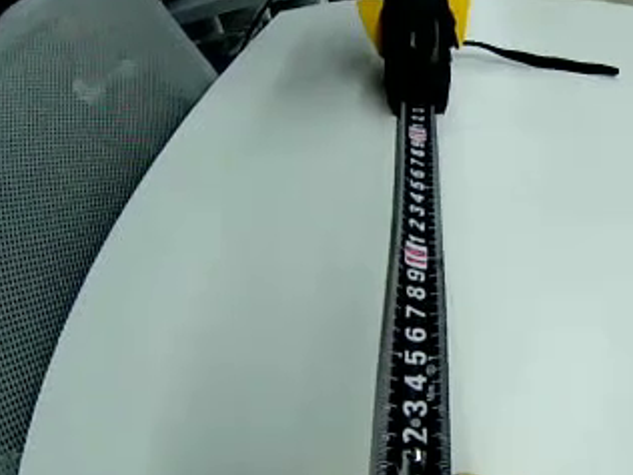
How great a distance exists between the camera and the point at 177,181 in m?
0.28

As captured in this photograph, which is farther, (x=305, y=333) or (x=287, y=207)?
(x=287, y=207)

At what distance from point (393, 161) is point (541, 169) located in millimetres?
85

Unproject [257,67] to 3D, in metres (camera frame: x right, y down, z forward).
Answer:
(-0.067, -0.174, 0.411)

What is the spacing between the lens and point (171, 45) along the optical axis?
38.8 cm

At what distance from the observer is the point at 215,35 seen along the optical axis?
1710mm

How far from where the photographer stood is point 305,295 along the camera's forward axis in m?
0.18

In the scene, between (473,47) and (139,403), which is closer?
(139,403)

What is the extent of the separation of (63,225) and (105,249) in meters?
0.06

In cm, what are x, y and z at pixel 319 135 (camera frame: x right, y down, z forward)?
(0.0, -6.8, 27.9)

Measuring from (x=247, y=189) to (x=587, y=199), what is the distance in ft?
0.63

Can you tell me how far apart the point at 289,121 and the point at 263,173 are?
2.46 inches

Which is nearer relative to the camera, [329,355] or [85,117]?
[329,355]

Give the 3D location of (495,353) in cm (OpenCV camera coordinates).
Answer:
(6.6, 4.3, 14.2)

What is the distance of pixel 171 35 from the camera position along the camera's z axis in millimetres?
389

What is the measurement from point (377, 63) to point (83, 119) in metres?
0.26

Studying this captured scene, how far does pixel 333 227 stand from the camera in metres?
0.21

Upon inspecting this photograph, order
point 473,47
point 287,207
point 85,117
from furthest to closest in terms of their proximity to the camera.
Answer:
point 473,47, point 85,117, point 287,207

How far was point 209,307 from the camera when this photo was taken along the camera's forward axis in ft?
0.64

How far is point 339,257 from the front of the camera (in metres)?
0.20

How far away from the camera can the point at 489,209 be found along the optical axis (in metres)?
0.20

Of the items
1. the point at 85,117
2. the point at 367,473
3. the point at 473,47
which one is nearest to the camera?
the point at 367,473

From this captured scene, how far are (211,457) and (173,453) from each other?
0.059 feet
